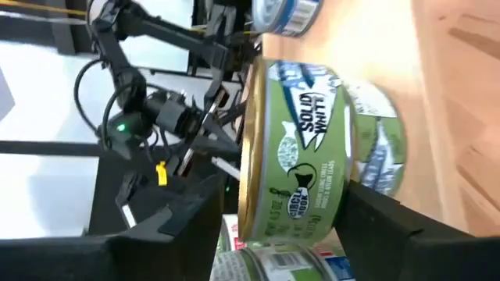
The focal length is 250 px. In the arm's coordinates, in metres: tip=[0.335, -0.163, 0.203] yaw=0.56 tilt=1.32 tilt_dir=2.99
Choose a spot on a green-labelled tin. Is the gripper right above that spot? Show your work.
Green-labelled tin: at (380, 144)
Spot straight below the gripper: (389, 190)
Offset right in the picture ≈ 0.014 m (measured parallel to the ground, though from here the point appears left of the landing spot)
Offset up in the picture ≈ 0.020 m
Picture right, in the arm's axes = (cos(yaw), sin(yaw)) = (cos(0.56), sin(0.56)) = (0.847, 0.531)
Picture up, in the arm's axes = (-sin(yaw), cos(yaw)) = (-0.531, 0.847)
Move = offset right × picture right + offset up × picture up = 0.014 × (0.847, 0.531) + 0.020 × (-0.531, 0.847) = (0.001, 0.024) m
Target = tip + move = (0.335, -0.163) + (0.001, 0.024) = (0.336, -0.139) m
Distance to move = √(0.001² + 0.024²) = 0.024 m
Lined up (within 0.02 m)? 0.024 ≥ 0.02, so no
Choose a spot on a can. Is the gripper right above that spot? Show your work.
Can: at (283, 16)
Spot straight below the gripper: (389, 190)
Offset right in the picture ≈ -0.047 m
Offset up in the picture ≈ 0.147 m
Picture right, in the arm's axes = (cos(yaw), sin(yaw)) = (cos(0.56), sin(0.56)) = (0.847, 0.531)
Picture up, in the arm's axes = (-sin(yaw), cos(yaw)) = (-0.531, 0.847)
Move = offset right × picture right + offset up × picture up = -0.047 × (0.847, 0.531) + 0.147 × (-0.531, 0.847) = (-0.118, 0.100) m
Target = tip + move = (0.335, -0.163) + (-0.118, 0.100) = (0.217, -0.063) m
Distance to move = √((-0.118)² + 0.100²) = 0.155 m
Lined up (within 0.02 m)? 0.155 ≥ 0.02, so no
